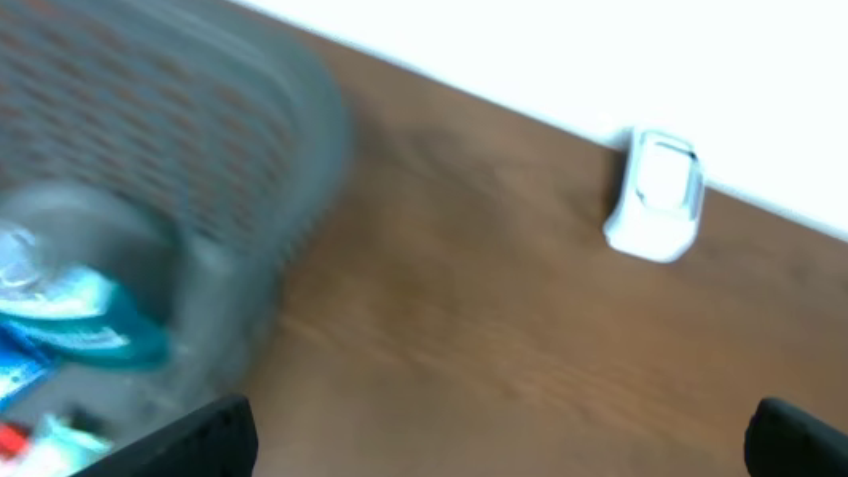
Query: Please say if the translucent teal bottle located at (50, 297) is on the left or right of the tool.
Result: left
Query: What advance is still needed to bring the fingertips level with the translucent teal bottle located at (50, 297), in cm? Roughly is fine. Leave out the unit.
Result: 15
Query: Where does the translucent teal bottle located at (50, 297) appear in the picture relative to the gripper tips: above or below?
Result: above
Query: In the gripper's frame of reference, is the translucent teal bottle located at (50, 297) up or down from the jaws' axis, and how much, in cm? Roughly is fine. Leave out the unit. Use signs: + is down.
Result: 7
